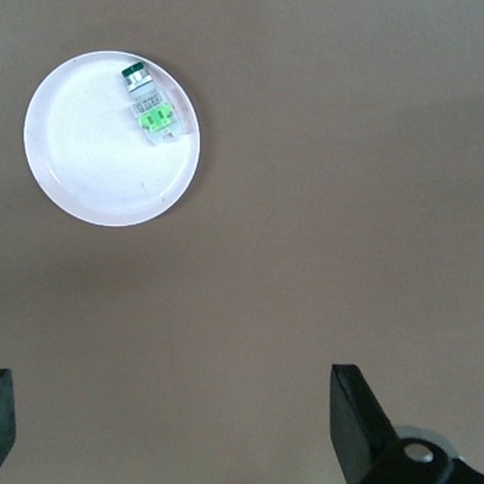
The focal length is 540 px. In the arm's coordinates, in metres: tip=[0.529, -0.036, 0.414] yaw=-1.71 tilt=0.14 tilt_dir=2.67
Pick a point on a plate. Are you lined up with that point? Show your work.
Plate: pixel (96, 162)
Where the gripper would land: (217, 146)
Offset right in the picture ≈ -0.131 m
Offset up in the picture ≈ -0.015 m
Picture right, in the arm's axes = (cos(yaw), sin(yaw)) = (cos(-1.71), sin(-1.71)) = (-0.139, -0.990)
Picture up, in the arm's axes = (-sin(yaw), cos(yaw)) = (0.990, -0.139)
Move = offset right · picture right + offset up · picture up = -0.131 · (-0.139, -0.990) + (-0.015) · (0.990, -0.139) = (0.003, 0.132) m
Goal = tip + move = (0.529, -0.036) + (0.003, 0.132) = (0.532, 0.096) m
Distance to move = √(0.003² + 0.132²) = 0.132 m
Lined up (within 0.02 m)? 0.132 ≥ 0.02, so no
